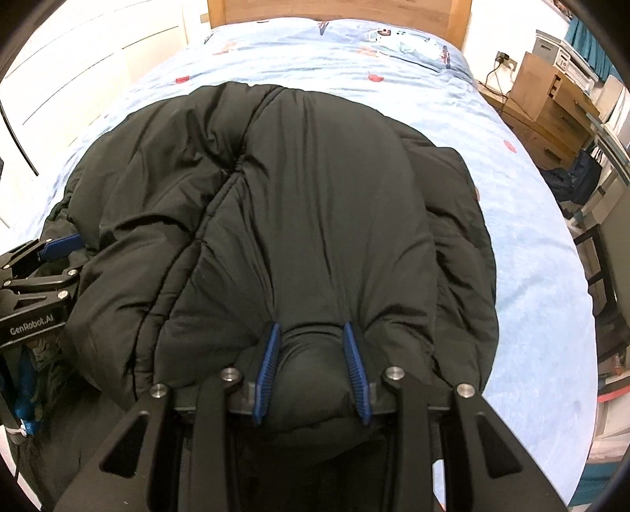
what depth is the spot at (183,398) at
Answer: ~6.3 centimetres
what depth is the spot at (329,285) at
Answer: ~11.9 centimetres
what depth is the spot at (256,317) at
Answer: ~11.4 centimetres
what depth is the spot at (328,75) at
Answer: ~43.7 centimetres
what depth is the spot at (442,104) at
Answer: ~40.2 centimetres
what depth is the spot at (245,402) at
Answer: ~6.3 centimetres
